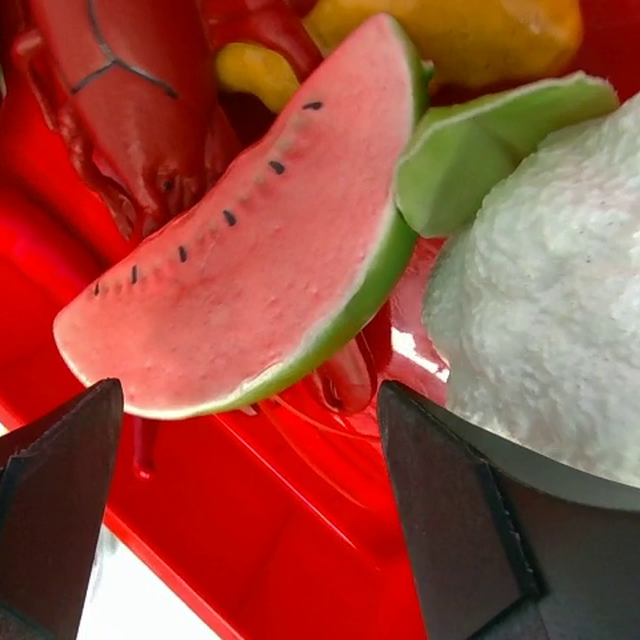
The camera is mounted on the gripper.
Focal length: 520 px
<question>Suppose a depth sensor read the white cauliflower seen at (570, 294) as exactly as far away as the red crayfish seen at (136, 94), and the reading for the red crayfish seen at (136, 94) was accurate. Was the reading for the white cauliflower seen at (570, 294) too high or too low? Return JSON.</question>
<answer>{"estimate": "too high"}</answer>
<question>Suppose the white cauliflower seen at (570, 294) gets carried past the red crayfish seen at (136, 94) to its far side. Would it go right or left across the image? Return JSON.</question>
<answer>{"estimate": "left"}</answer>
<question>If the picture loses rows of pixels from its top, does the watermelon wedge seen at (250, 280) outlast the red crayfish seen at (136, 94)? Return JSON.</question>
<answer>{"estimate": "yes"}</answer>
<question>Would pushing the red crayfish seen at (136, 94) to the right, as seen from the camera, move it toward the watermelon wedge seen at (250, 280)? Return JSON.</question>
<answer>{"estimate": "yes"}</answer>
<question>If something were placed exactly halfway between the watermelon wedge seen at (250, 280) and the white cauliflower seen at (570, 294), would it appear to the right of the watermelon wedge seen at (250, 280)? Return JSON.</question>
<answer>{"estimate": "yes"}</answer>
<question>Pulled directly away from the camera, would the white cauliflower seen at (570, 294) lead the way ahead of the red crayfish seen at (136, 94)? Return JSON.</question>
<answer>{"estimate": "no"}</answer>
